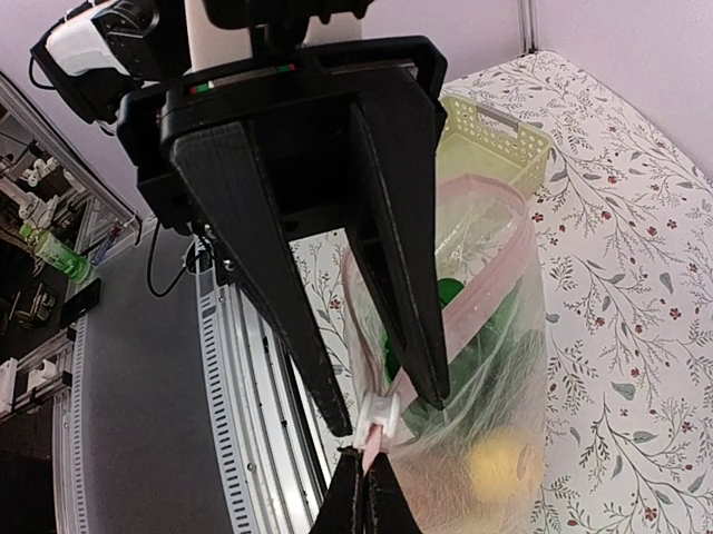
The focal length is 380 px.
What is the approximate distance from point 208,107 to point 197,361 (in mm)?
541

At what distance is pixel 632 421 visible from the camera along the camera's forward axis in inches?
12.67

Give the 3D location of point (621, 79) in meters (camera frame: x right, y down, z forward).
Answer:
(0.496, -0.351, 0.539)

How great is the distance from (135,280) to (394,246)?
2.549ft

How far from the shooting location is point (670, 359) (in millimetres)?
336

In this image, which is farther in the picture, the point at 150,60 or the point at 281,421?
the point at 281,421

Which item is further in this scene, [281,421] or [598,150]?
[598,150]

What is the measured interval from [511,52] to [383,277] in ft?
2.94

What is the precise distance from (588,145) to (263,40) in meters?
0.61

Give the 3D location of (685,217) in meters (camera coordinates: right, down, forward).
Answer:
(0.481, -0.070, 0.411)

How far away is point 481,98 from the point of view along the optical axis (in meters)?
0.66

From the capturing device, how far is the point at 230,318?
568 mm

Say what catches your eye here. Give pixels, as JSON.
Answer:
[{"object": "white slider", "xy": [379, 414]}, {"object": "pink zipper", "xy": [489, 292]}]

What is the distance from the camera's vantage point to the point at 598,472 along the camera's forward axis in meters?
0.31

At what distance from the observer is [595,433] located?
0.33 m

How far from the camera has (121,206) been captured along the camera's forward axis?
0.74 meters

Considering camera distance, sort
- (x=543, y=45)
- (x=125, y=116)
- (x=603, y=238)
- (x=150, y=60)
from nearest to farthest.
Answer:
1. (x=125, y=116)
2. (x=150, y=60)
3. (x=603, y=238)
4. (x=543, y=45)

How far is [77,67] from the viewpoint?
0.855ft
